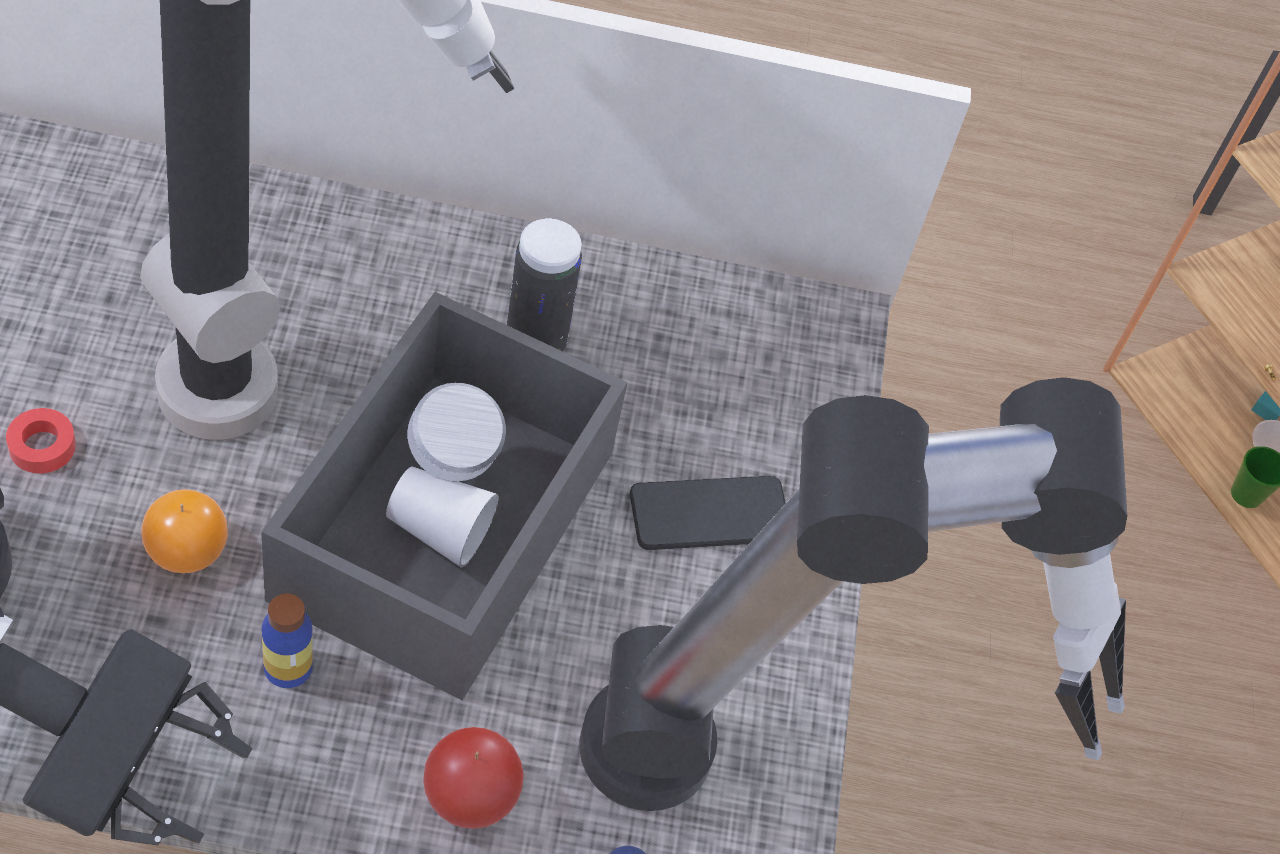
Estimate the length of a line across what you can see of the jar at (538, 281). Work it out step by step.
Physical size: about 6.0 cm
Edges: (513, 277), (576, 288)
Apparent size = sqrt((576 - 513)^2 + (288 - 277)^2) = 64 px
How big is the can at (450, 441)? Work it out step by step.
Physical size: about 8.9 cm
Edges: (431, 474), (481, 390)
Apparent size = sqrt((481 - 431)^2 + (474 - 390)^2) = 98 px
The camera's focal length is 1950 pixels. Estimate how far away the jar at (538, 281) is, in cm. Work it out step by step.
Distance = focal length * physical size / apparent size = 1950 * 6.0 / 64 = 182.8 cm
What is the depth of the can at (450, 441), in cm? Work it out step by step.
Distance = focal length * physical size / apparent size = 1950 * 8.9 / 98 = 177.1 cm
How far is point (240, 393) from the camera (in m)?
1.82
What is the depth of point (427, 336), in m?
1.81
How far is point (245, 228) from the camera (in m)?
1.65
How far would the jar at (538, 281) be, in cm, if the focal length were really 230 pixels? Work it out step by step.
Distance = focal length * physical size / apparent size = 230 * 6.0 / 64 = 21.6 cm
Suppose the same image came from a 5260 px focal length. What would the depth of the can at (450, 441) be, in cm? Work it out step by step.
Distance = focal length * physical size / apparent size = 5260 * 8.9 / 98 = 477.7 cm
